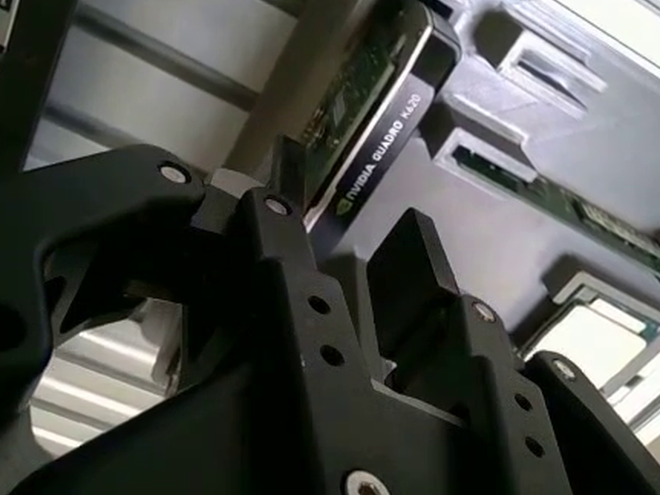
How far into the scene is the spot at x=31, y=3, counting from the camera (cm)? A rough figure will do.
19
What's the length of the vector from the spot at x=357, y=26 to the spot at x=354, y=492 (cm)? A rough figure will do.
14
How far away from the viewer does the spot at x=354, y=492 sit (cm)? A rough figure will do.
6
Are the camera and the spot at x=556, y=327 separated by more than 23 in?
no
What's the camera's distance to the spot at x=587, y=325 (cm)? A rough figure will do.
26
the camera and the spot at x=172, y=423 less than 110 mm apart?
yes
